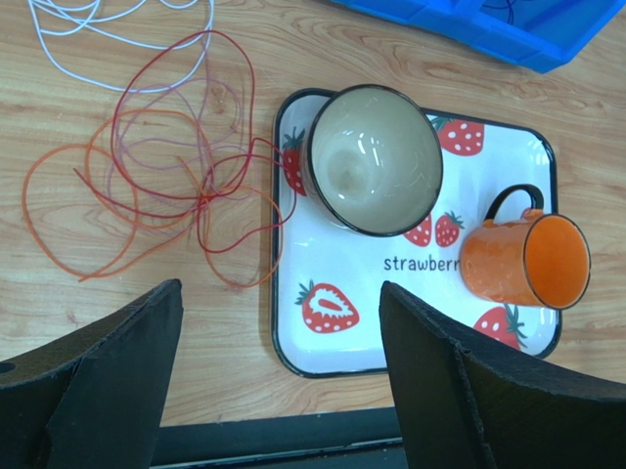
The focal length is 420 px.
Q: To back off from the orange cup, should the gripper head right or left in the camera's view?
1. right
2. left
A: 2
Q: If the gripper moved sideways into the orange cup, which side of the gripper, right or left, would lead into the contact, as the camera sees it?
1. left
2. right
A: 2
